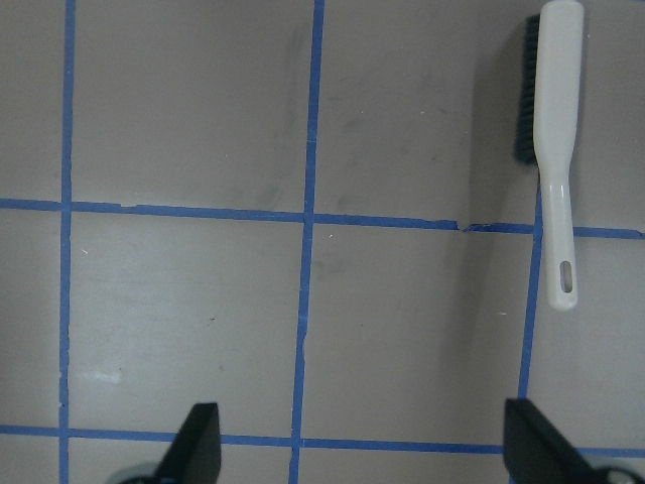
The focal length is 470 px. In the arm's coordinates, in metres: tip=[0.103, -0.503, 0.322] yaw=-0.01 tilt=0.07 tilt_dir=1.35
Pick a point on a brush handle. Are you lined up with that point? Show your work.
Brush handle: at (560, 15)
Spot straight below the gripper: (333, 290)
Offset right in the picture ≈ 0.204 m
Offset up in the picture ≈ 0.251 m
Picture right, in the arm's axes = (cos(yaw), sin(yaw)) = (cos(-0.01), sin(-0.01)) = (1.000, -0.010)
Picture up, in the arm's axes = (-sin(yaw), cos(yaw)) = (0.010, 1.000)
Move = offset right × picture right + offset up × picture up = 0.204 × (1.000, -0.010) + 0.251 × (0.010, 1.000) = (0.207, 0.249) m
Goal = tip + move = (0.103, -0.503) + (0.207, 0.249) = (0.310, -0.254) m
Length of the move = √(0.207² + 0.249²) = 0.324 m
Lined up (within 0.02 m)? 0.324 ≥ 0.02, so no
